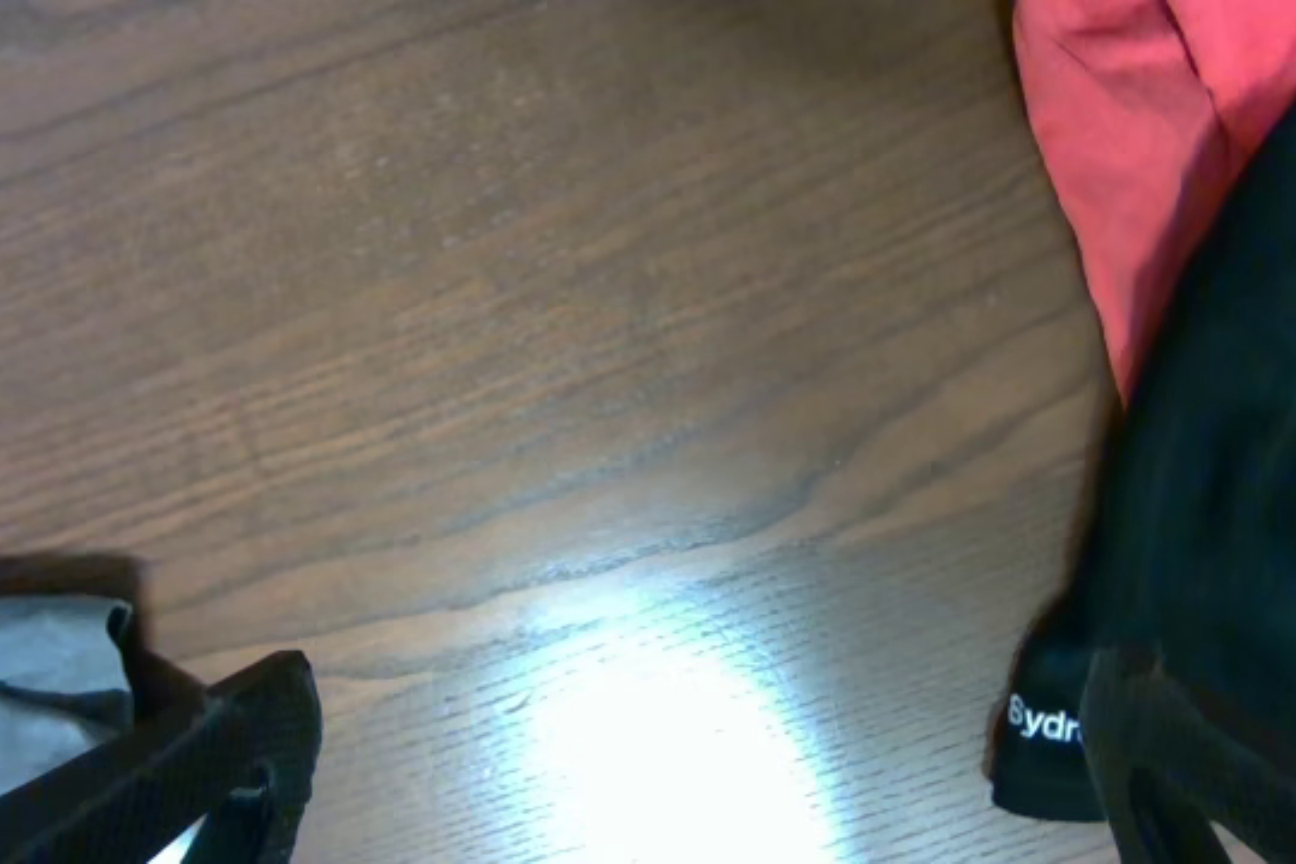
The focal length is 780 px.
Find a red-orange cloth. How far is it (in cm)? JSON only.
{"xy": [1162, 80], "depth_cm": 22.2}
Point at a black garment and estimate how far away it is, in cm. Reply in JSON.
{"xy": [1254, 574], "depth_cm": 23.4}
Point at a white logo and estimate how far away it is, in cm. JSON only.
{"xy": [1054, 723], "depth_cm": 25.0}
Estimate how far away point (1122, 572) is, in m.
0.238
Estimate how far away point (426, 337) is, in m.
0.250
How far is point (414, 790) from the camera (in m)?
0.274
